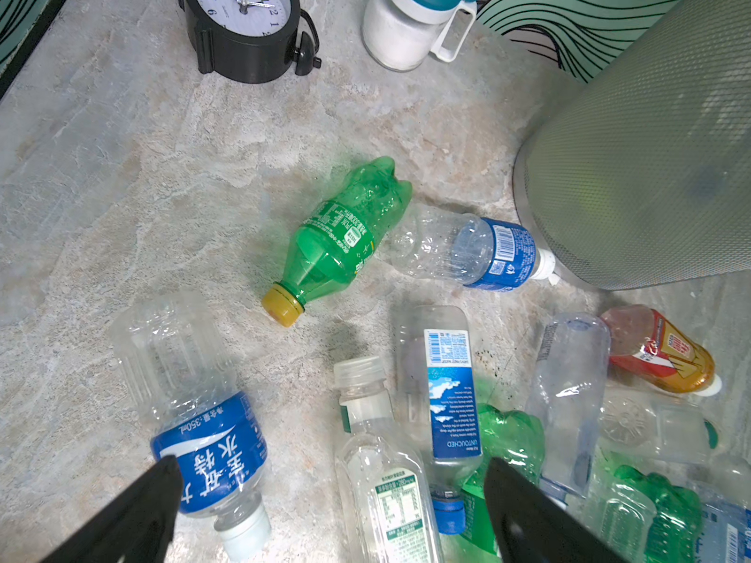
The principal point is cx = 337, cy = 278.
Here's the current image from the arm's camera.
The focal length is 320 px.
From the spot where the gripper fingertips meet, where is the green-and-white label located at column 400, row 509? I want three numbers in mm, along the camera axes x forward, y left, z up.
[119, -46, -88]
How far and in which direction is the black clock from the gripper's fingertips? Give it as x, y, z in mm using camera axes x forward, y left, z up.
[186, 78, 262]
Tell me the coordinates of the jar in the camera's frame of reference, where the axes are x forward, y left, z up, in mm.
[323, -75, 250]
